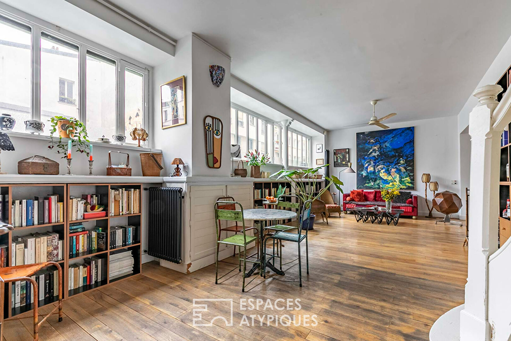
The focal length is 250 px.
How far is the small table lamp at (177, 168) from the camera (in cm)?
329.1
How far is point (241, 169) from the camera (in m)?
4.617
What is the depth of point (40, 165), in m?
2.350
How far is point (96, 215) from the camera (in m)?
2.650
